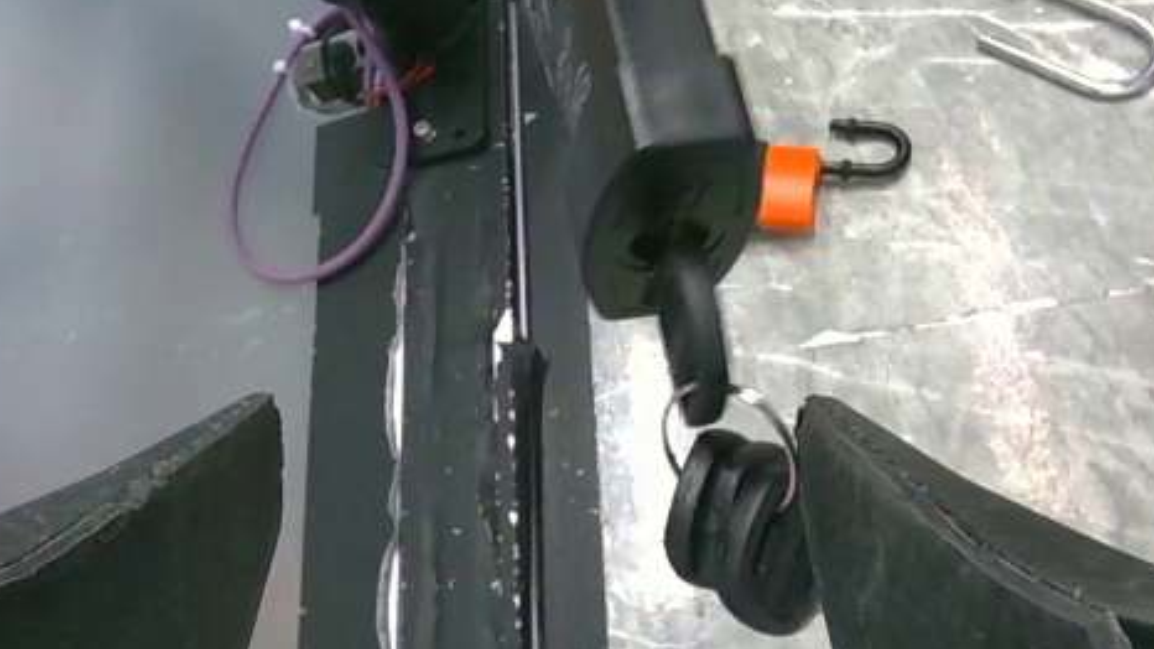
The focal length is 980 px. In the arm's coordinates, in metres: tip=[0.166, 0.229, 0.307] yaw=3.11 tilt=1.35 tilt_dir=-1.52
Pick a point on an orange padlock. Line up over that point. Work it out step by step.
Orange padlock: at (793, 169)
Going straight down, the gripper lands at: (794, 646)
Gap right in the image ≈ 0.022 m
Gap up in the image ≈ 0.213 m
Image right, in the arm's axes = (cos(yaw), sin(yaw)) = (cos(3.11), sin(3.11)) = (-1.000, 0.032)
Image up, in the arm's axes = (-sin(yaw), cos(yaw)) = (-0.032, -1.000)
Move = gap right * image right + gap up * image up = 0.022 * (-1.000, 0.032) + 0.213 * (-0.032, -1.000) = (-0.029, -0.212) m
Target = tip + move = (0.166, 0.229) + (-0.029, -0.212) = (0.137, 0.017) m
Distance to move = sqrt((-0.029)^2 + (-0.212)^2) = 0.214 m
Lined up already (within 0.02 m)? 0.214 >= 0.02, so no
